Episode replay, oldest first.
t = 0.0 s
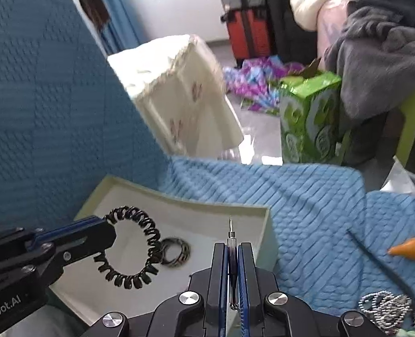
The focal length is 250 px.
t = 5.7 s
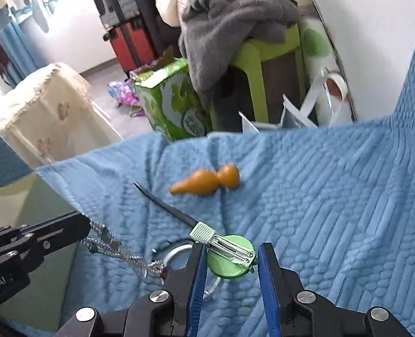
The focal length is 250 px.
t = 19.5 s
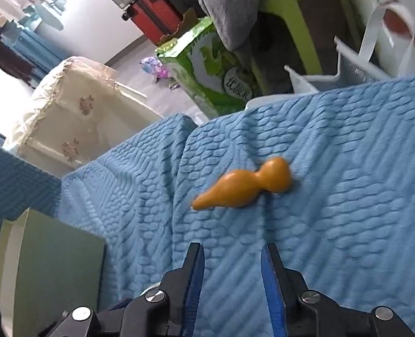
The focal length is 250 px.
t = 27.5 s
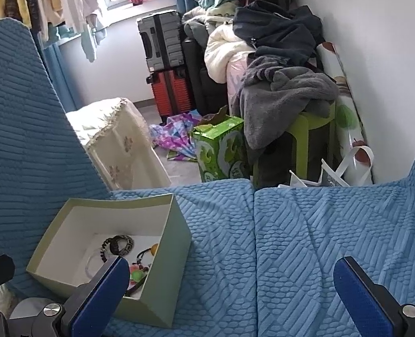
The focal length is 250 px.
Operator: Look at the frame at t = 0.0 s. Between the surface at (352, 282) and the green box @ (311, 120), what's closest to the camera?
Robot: the surface at (352, 282)
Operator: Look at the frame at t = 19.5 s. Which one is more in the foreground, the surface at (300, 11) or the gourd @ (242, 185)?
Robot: the gourd @ (242, 185)
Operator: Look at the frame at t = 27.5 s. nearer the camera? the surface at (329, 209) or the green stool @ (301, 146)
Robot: the surface at (329, 209)
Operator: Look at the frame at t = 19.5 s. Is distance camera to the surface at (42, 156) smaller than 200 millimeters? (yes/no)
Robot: no
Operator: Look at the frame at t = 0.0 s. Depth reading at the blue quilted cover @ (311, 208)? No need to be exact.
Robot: 320 millimeters
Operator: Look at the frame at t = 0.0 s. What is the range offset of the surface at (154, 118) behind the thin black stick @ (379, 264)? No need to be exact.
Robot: 275 millimeters
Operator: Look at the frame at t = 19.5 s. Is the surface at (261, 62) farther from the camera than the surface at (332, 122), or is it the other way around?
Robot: the surface at (261, 62)
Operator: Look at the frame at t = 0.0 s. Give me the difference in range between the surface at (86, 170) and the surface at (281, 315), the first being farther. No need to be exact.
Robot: 263 millimeters
